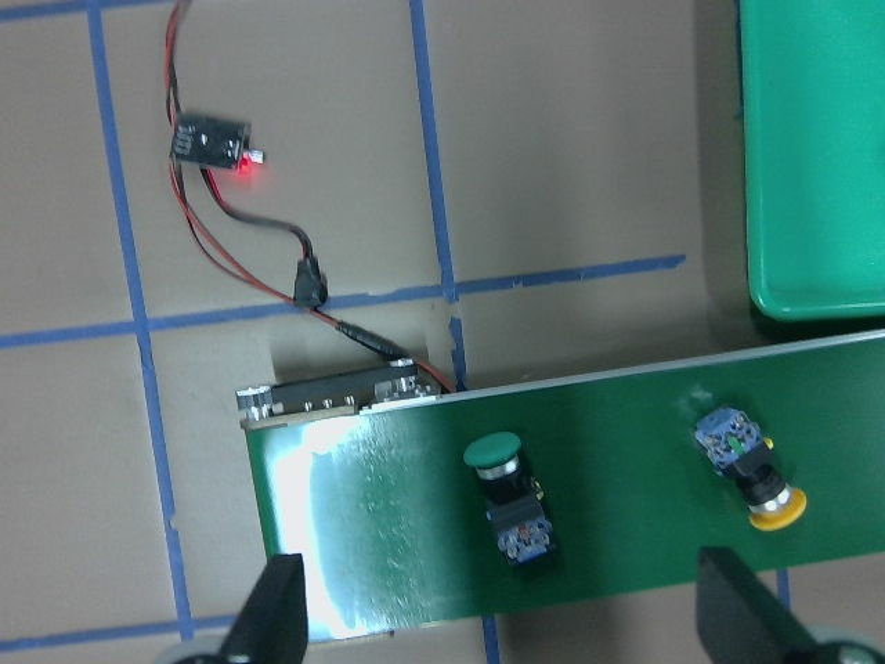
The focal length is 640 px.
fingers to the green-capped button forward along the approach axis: 10.3 inches
